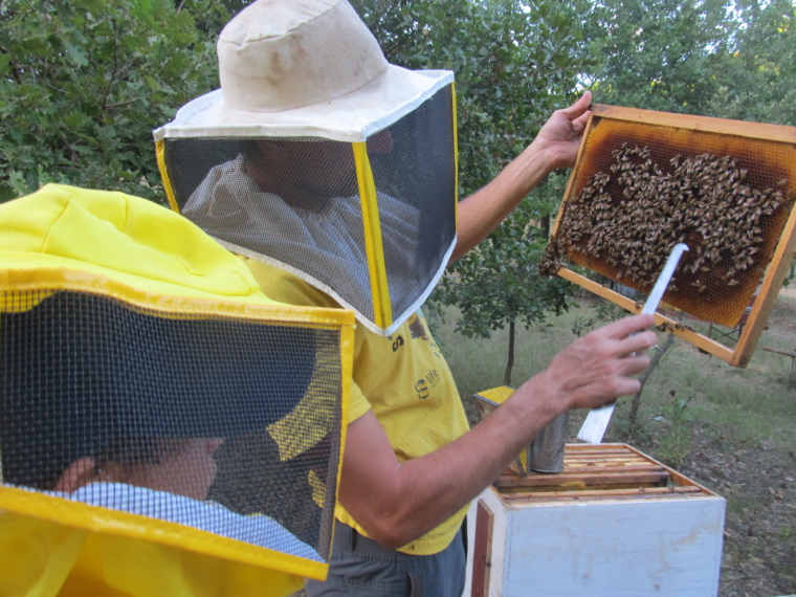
Operator: closer to camera: the black mesh veil at x=331, y=204 or the surface at x=66, y=383?
Robot: The surface at x=66, y=383.
Operator: closer to camera: the gray trousers or the surface at x=71, y=162?
Robot: The gray trousers.
Operator: closer to camera: the yellow t-shirt or the surface at x=327, y=385?
Robot: The surface at x=327, y=385.
Operator: Quick one: depth of the surface at x=267, y=377?
Robot: 676 mm.
Operator: Can you measure the black mesh veil at x=331, y=204 to the yellow t-shirt at x=392, y=390?
Robot: 282 mm.
Operator: Q: distance between the gray trousers at x=389, y=569 and the surface at x=71, y=162?
Robot: 902 mm.
